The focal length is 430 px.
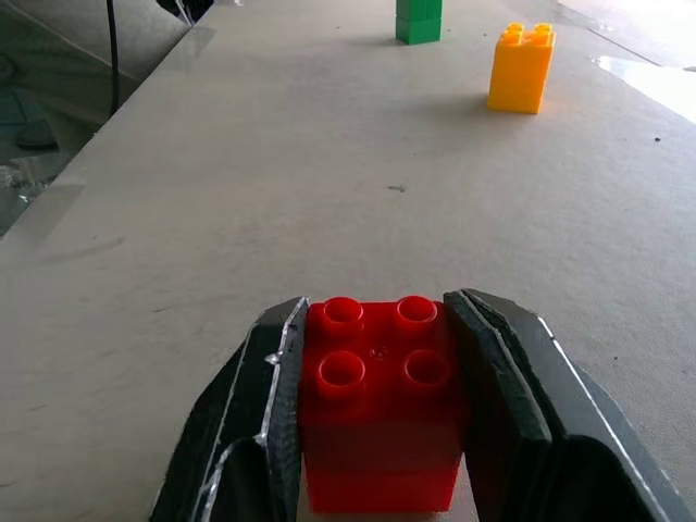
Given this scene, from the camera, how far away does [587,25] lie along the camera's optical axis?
1.195 feet

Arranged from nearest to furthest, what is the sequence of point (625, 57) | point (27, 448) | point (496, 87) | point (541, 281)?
point (27, 448) → point (541, 281) → point (496, 87) → point (625, 57)

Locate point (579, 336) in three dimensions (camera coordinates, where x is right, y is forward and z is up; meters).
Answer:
(0.072, 0.129, -0.022)

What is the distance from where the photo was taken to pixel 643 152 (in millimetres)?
204

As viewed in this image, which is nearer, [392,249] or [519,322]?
[519,322]

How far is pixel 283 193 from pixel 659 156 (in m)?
0.178

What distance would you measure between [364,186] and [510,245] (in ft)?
0.233

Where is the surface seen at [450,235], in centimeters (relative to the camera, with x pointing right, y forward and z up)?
(4.3, 16.9, 1.0)

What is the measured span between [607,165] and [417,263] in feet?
0.369

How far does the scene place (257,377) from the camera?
0.218ft

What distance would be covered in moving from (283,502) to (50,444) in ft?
0.293

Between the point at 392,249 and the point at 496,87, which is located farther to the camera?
the point at 496,87

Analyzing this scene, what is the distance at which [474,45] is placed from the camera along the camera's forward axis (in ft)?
1.121

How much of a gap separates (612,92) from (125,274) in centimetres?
28.6

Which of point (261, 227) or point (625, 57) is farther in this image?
point (625, 57)

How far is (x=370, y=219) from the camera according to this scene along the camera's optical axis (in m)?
0.182

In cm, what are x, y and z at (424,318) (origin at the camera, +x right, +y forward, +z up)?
(1.7, 8.9, -1.2)

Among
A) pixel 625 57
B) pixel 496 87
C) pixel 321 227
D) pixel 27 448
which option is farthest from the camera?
pixel 625 57

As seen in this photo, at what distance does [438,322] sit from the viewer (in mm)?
89

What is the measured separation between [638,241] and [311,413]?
14.6 cm

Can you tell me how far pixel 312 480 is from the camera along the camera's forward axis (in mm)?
86

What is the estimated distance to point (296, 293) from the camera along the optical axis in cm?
15.3

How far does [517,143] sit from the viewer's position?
22.1 centimetres
